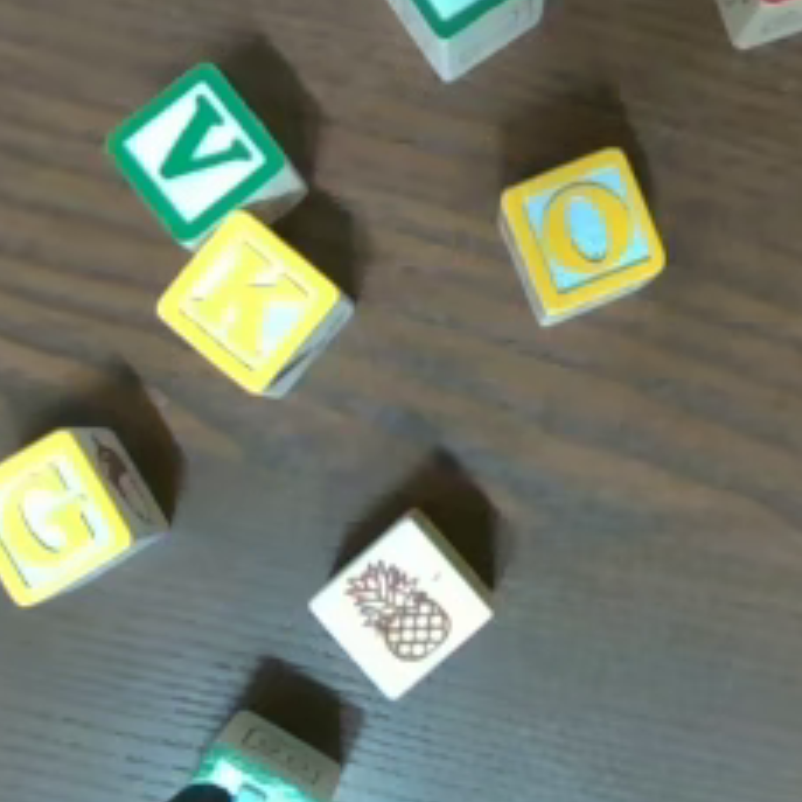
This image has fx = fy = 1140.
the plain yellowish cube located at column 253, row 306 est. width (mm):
34
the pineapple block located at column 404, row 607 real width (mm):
33
